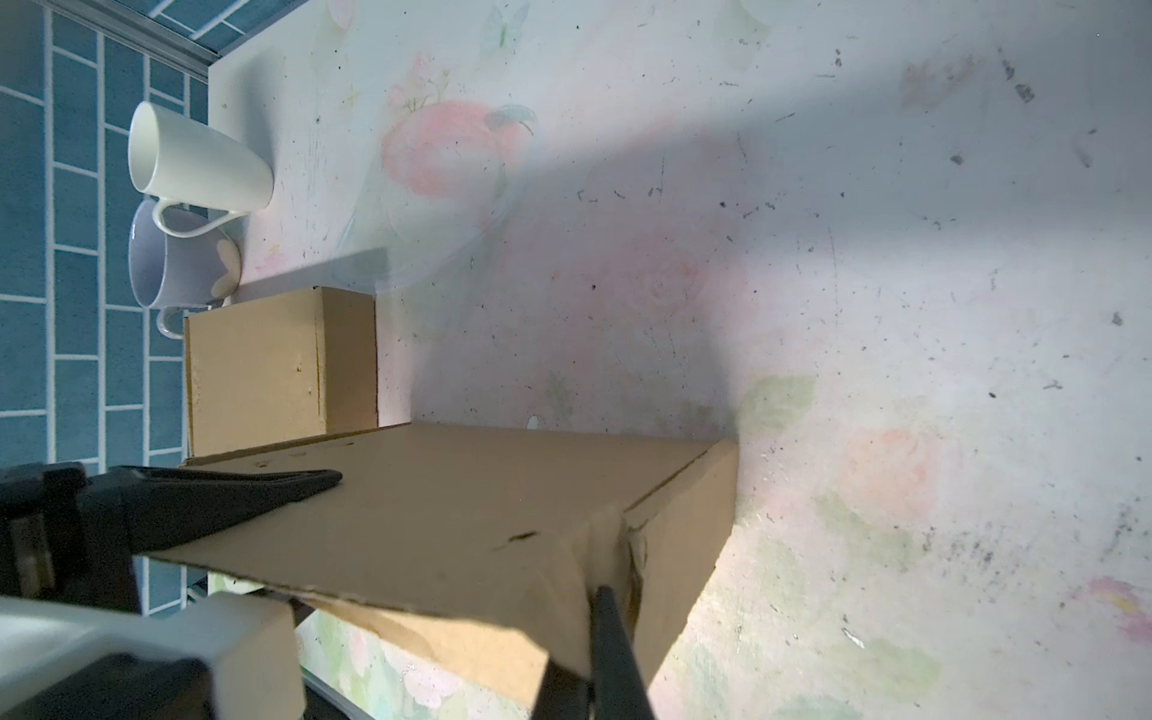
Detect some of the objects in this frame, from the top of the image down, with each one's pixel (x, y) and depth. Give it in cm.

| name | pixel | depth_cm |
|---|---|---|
| white mug | [175, 158] | 40.1 |
| white mug | [170, 273] | 45.3 |
| small cardboard box | [302, 363] | 37.0 |

